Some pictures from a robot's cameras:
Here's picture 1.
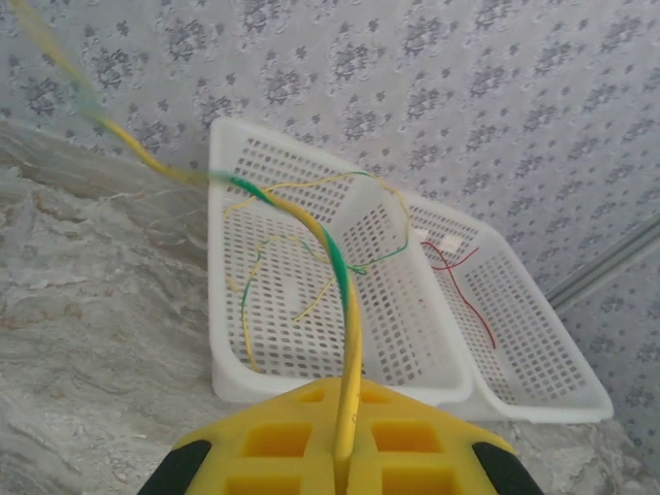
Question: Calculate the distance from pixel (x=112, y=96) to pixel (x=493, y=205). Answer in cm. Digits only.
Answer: 58.6

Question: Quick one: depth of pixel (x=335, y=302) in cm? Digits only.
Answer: 51.8

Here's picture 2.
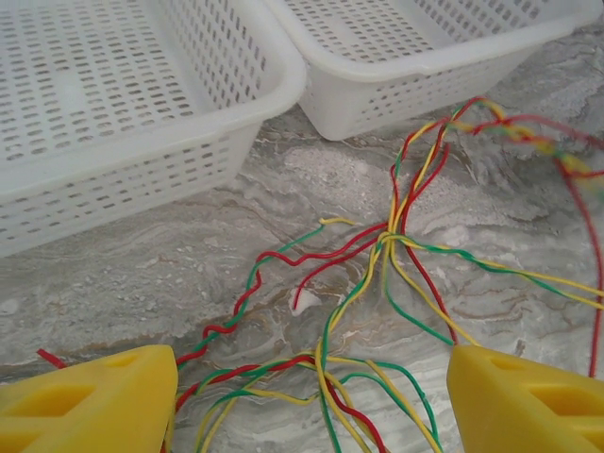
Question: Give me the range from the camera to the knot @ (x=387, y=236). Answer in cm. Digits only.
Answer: 27.3

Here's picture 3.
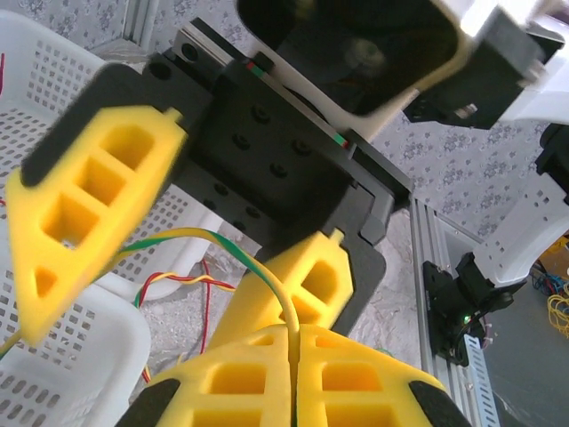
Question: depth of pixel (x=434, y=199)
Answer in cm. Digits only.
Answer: 85.2

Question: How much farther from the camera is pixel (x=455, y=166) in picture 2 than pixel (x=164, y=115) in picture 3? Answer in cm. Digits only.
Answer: 22.8

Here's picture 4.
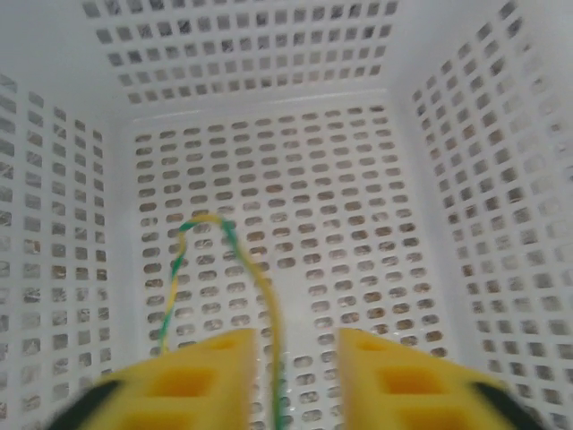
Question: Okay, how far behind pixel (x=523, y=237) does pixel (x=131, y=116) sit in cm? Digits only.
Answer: 5.9

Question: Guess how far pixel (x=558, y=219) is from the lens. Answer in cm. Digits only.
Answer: 15.0

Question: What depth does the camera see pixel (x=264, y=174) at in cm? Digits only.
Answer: 22.5

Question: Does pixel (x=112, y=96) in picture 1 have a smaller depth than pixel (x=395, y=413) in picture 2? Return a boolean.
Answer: False

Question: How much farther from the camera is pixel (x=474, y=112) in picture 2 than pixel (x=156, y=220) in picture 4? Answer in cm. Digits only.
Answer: 14.7

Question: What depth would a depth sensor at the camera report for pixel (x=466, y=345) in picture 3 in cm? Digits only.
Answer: 58.7

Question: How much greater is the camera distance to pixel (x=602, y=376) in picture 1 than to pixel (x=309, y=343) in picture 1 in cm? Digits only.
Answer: 37.2

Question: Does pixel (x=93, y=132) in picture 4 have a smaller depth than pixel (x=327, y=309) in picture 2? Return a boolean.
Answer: True

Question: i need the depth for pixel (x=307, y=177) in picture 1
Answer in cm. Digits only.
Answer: 56.0

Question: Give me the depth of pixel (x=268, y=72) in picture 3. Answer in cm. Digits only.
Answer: 12.2

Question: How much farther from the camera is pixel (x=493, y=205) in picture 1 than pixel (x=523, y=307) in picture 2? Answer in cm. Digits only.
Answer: 43.0

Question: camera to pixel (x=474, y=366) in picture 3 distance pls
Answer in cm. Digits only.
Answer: 56.9

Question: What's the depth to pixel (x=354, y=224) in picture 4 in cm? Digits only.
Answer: 22.3

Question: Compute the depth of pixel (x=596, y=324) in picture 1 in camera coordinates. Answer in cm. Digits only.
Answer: 86.0

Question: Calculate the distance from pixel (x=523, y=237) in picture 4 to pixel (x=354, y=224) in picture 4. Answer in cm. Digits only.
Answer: 9.1

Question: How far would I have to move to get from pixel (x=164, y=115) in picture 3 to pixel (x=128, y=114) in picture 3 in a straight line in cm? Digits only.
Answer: 0.9

